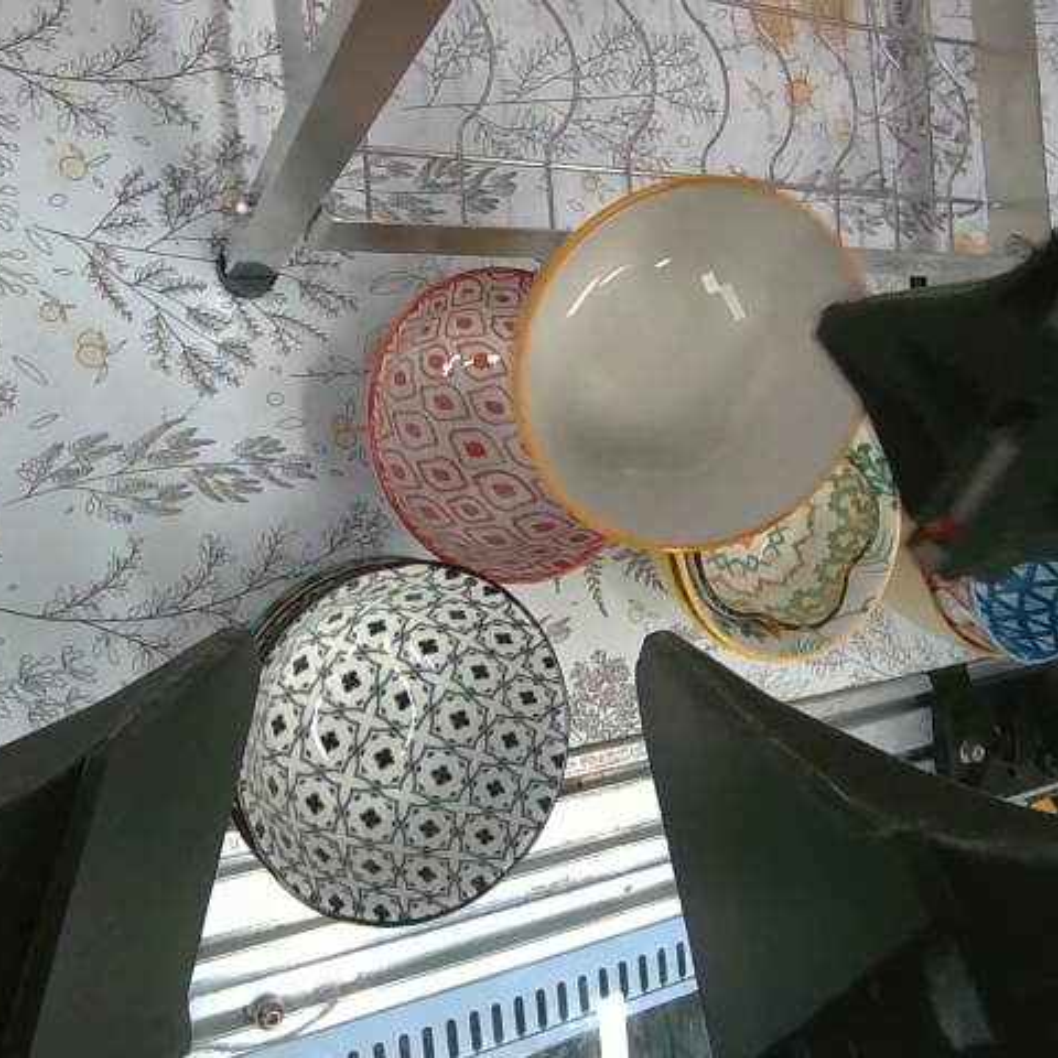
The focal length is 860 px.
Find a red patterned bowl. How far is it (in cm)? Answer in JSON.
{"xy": [463, 483], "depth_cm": 31.6}
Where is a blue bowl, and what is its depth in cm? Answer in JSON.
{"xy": [1037, 611], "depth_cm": 41.7}
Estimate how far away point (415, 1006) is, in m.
0.358
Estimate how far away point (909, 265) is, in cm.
44.5
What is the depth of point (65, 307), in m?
0.311
